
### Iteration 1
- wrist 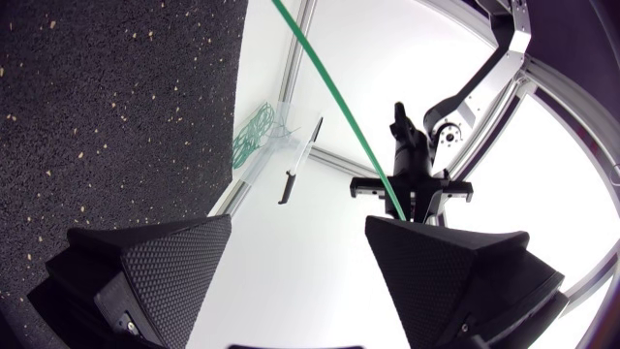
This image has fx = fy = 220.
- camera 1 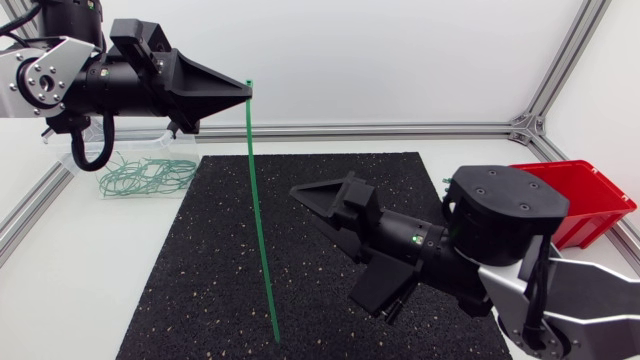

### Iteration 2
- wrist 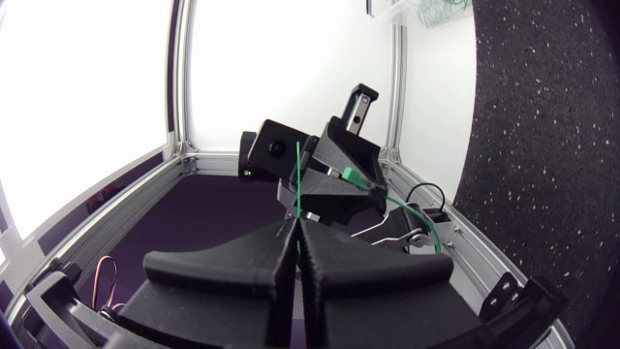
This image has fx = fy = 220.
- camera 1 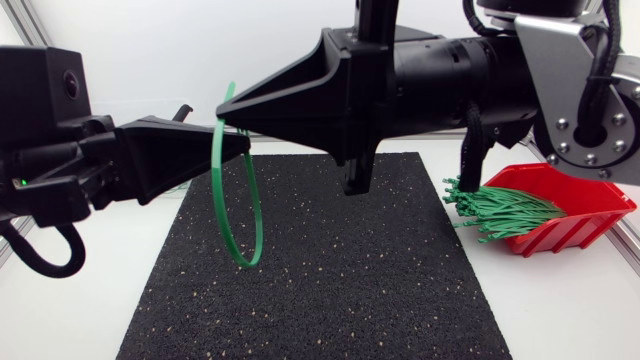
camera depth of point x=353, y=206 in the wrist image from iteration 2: 156 mm

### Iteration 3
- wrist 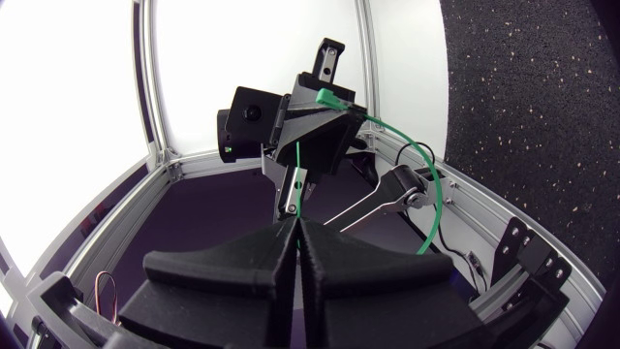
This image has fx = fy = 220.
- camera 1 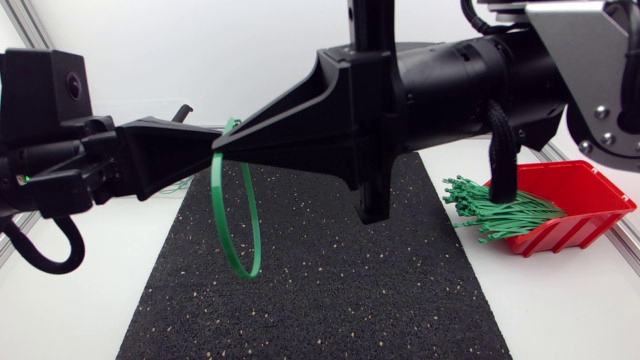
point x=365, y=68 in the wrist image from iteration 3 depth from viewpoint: 680 mm
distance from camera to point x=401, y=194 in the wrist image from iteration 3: 364 mm
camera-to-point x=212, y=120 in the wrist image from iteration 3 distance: 687 mm
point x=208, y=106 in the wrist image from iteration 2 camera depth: 691 mm
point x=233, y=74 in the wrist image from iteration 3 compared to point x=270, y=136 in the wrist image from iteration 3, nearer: Point x=270, y=136 in the wrist image from iteration 3
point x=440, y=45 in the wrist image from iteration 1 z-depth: 522 mm
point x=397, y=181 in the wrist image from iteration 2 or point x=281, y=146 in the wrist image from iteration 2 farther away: Point x=397, y=181 in the wrist image from iteration 2
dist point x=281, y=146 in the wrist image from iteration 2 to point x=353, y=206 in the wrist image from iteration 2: 84 mm
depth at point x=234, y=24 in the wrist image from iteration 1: 293 mm
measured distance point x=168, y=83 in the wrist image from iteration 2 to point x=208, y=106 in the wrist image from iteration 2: 167 mm
